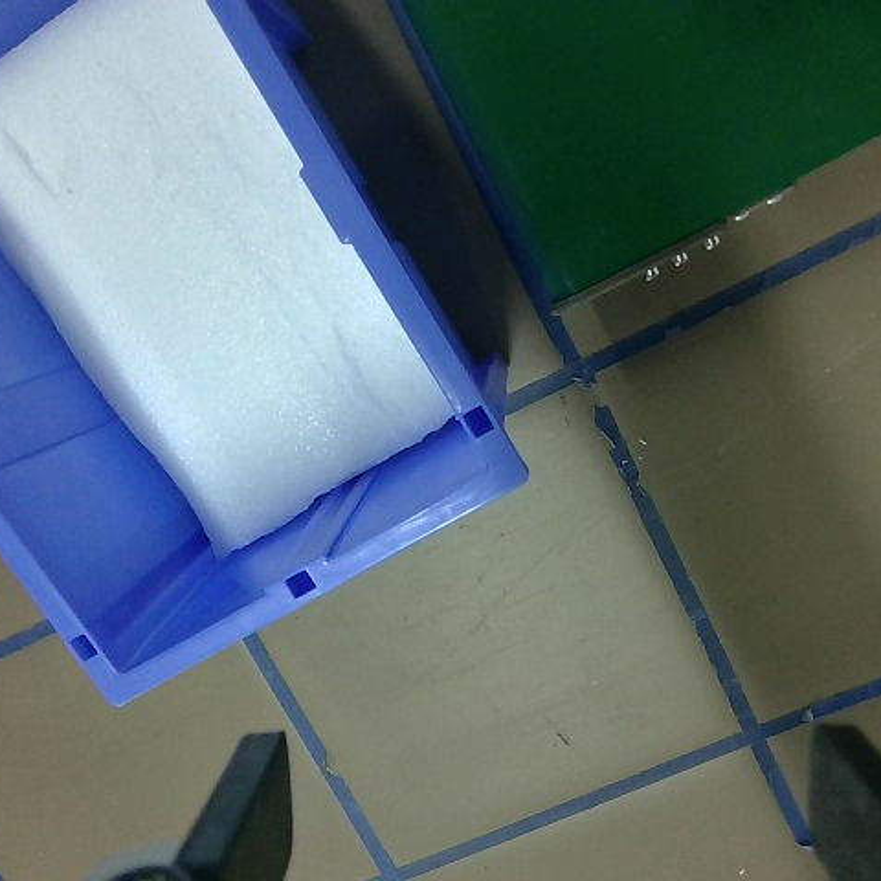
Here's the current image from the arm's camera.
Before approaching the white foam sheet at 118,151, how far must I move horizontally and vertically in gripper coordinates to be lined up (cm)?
Shift 18.4 centimetres to the left and 16.8 centimetres up.
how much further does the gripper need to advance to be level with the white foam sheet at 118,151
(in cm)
The white foam sheet at 118,151: 26.2 centimetres.
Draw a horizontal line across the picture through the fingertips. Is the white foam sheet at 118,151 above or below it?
In the picture, the white foam sheet at 118,151 is above the fingertips.
